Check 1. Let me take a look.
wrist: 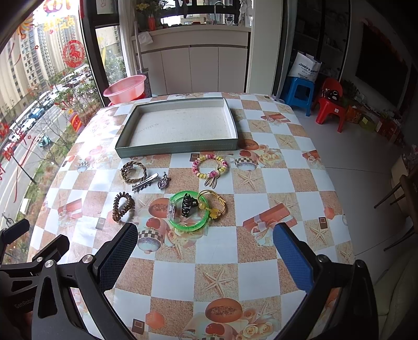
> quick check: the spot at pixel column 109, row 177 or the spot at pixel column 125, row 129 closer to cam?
spot at pixel column 109, row 177
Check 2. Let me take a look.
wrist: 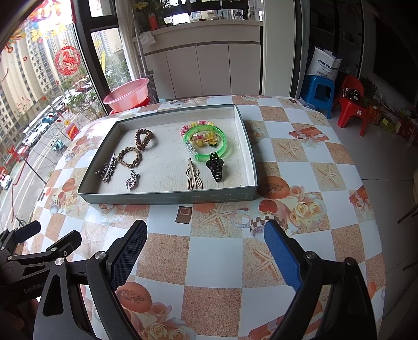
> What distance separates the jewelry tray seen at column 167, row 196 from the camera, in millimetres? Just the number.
206
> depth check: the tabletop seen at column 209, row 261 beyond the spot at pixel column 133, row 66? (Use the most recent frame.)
No.
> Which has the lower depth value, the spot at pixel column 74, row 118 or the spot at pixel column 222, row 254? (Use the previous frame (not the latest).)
spot at pixel column 222, row 254
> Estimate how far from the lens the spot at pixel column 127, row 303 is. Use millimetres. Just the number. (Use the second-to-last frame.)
176
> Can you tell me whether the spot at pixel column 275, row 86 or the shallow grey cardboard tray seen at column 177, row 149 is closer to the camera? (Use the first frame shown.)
shallow grey cardboard tray seen at column 177, row 149
